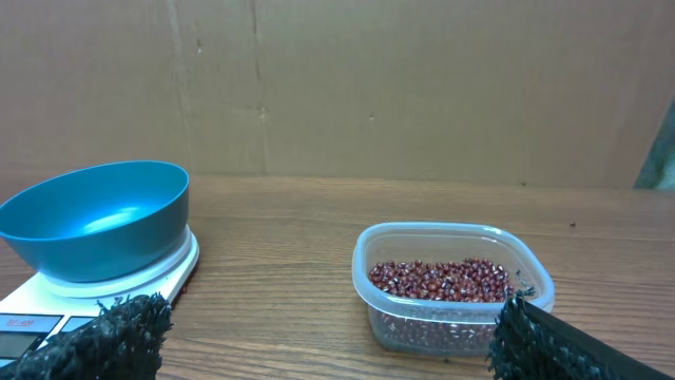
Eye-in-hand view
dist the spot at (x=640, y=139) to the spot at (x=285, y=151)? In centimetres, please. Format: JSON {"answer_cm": 59.6}
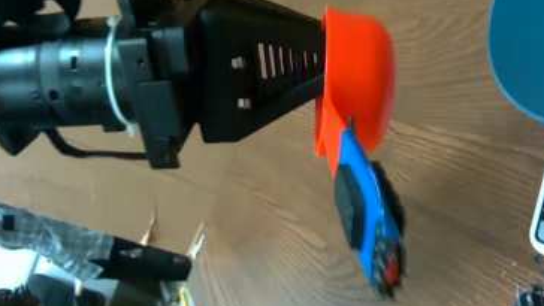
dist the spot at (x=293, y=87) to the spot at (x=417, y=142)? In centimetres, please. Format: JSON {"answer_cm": 28.3}
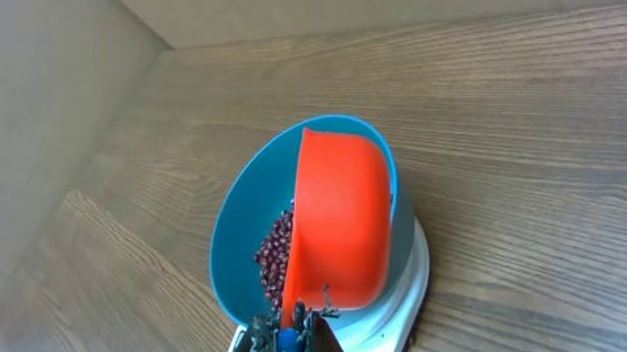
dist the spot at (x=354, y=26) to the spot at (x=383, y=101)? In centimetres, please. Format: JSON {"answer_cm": 15.3}
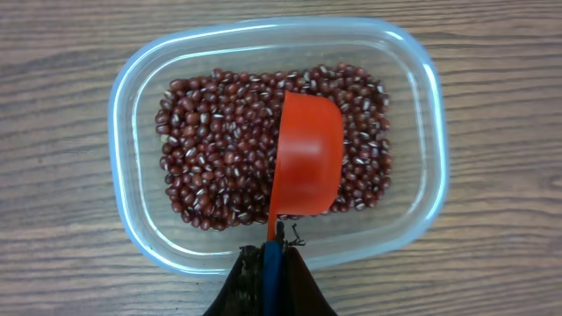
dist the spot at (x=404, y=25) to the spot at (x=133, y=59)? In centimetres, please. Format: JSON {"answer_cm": 19.1}
